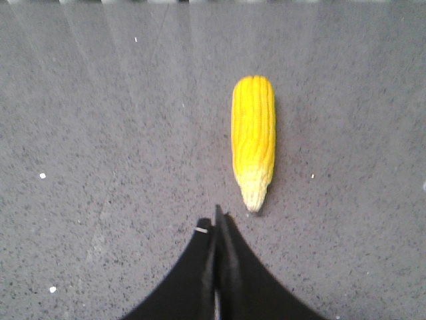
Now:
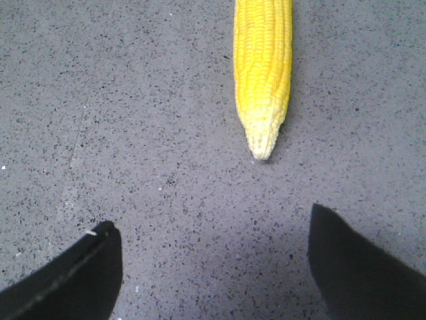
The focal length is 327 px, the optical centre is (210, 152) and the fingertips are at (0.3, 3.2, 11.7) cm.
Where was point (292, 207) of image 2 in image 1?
[280, 251]
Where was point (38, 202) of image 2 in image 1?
[72, 246]
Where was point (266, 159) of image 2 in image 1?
[257, 211]
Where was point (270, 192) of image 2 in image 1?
[262, 239]
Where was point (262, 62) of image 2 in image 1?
[252, 138]
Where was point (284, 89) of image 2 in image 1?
[270, 158]
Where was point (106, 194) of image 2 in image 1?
[128, 240]
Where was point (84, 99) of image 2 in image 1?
[113, 167]
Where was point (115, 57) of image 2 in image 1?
[139, 136]
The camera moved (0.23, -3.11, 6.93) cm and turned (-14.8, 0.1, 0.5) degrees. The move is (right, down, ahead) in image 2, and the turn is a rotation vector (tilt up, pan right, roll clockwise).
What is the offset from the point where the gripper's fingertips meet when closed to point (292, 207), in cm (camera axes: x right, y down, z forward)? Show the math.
In image 1: (280, 251)
Lens distortion: small
With the camera's turn undone = (280, 251) rotated by (14.8, -0.1, -0.5) degrees = (277, 163)
Shift in y = 163 - 207 = -44 px
Pixels from centre = 163 - 152 = 11 px
Depth = (focal length * move down - pixels from centre * move ahead) / shift = (327 * (-3.11) - 11 * 6.93) / (-44) = (-1016.97 - 76.23) / (-44) = -1093.2 / (-44) = 24.8 cm
Right of the camera = (x - centre x) * depth / focal length = (292 - 210) * 24.8 / 327 = 6.2 cm
Down from the camera = (y - centre y) * depth / focal length = (207 - 152) * 24.8 / 327 = 4.2 cm
Offset = (right, down, depth) - fingertips = (6.2, 4.2, 24.8) - (0.3, 3.2, 11.7) = (5.9, 1.0, 13.1) cm
Between the fingers? no
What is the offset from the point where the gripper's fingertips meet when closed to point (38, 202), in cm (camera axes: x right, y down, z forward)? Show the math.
In image 1: (72, 246)
Lens distortion: small
With the camera's turn undone = (72, 246) rotated by (14.8, -0.1, -0.5) degrees = (77, 160)
Shift in y = 160 - 202 = -42 px
Pixels from centre = 160 - 152 = 8 px
Depth = (focal length * move down - pixels from centre * move ahead) / shift = (327 * (-3.11) - 8 * 6.93) / (-42) = (-1016.97 - 55.44) / (-42) = -1072.41 / (-42) = 25.5 cm
Right of the camera = (x - centre x) * depth / focal length = (38 - 210) * 25.5 / 327 = -13.4 cm
Down from the camera = (y - centre y) * depth / focal length = (202 - 152) * 25.5 / 327 = 3.9 cm
Offset = (right, down, depth) - fingertips = (-13.4, 3.9, 25.5) - (0.3, 3.2, 11.7) = (-13.7, 0.7, 13.8) cm
Between the fingers? no
